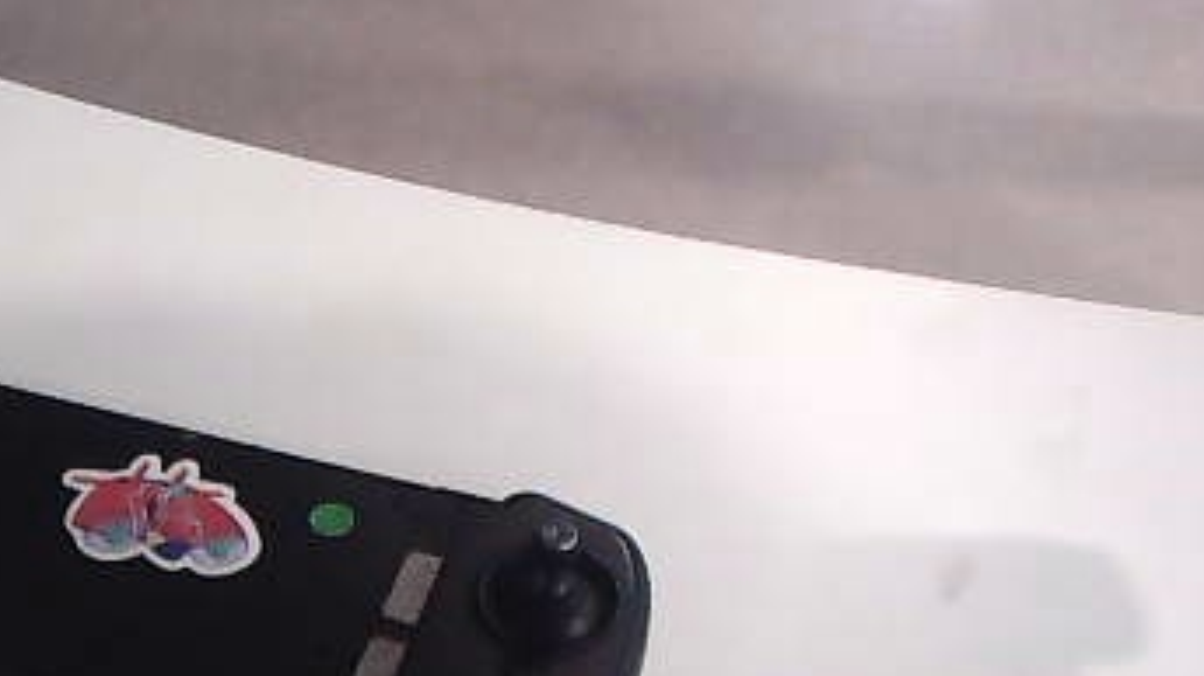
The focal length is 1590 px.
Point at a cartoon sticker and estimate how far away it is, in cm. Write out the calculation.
Location: (173, 520)
Edges: (75, 499), (255, 526)
Size in the image = √((255 − 75)² + (526 − 499)²) = 182 px
True size ≈ 4.2 cm
Depth = focal length × true size ÷ size in the image = 1590 × 4.2 ÷ 182 = 36.7 cm
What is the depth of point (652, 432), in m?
0.416
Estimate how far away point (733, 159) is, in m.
1.707
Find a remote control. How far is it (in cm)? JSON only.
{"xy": [400, 653], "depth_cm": 33.1}
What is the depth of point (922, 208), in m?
1.635
